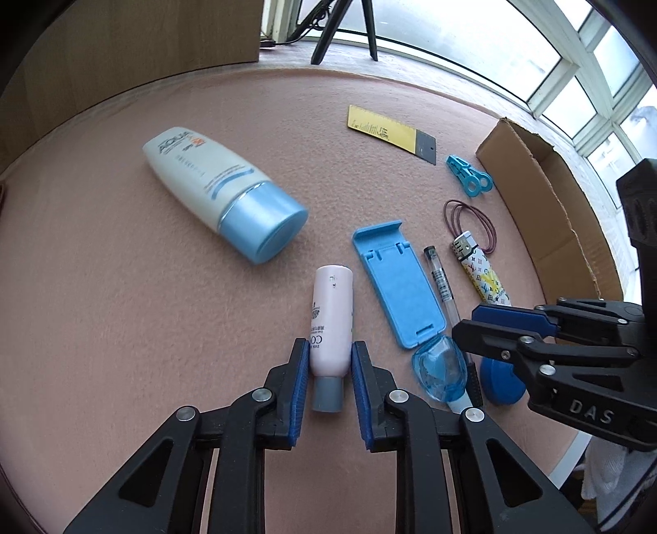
Side to side, the width of the small pink tube is about 0.020 meters.
Measured point to point, the pink felt tabletop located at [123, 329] and the large white bottle located at [205, 185] are 0.093 meters apart.
